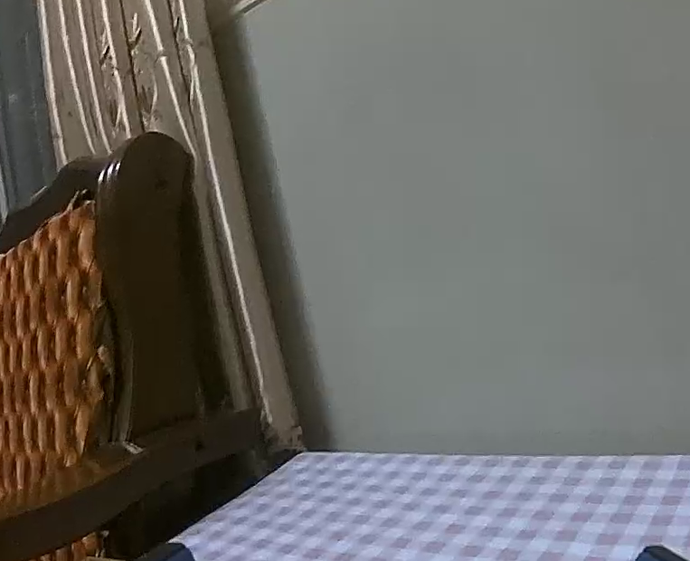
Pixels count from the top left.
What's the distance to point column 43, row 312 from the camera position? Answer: 78.7 centimetres
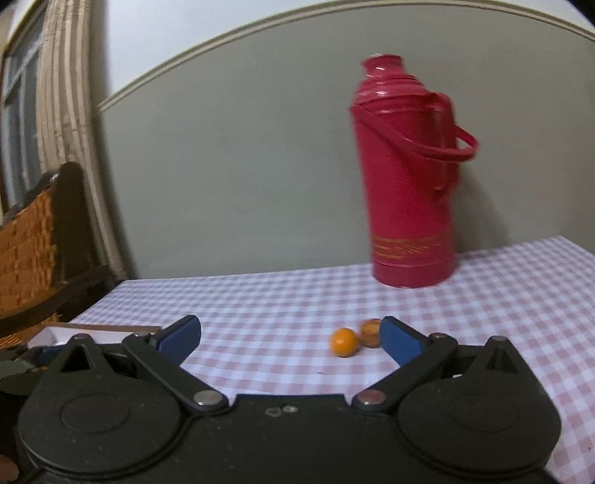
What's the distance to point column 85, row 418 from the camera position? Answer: 3.9 centimetres
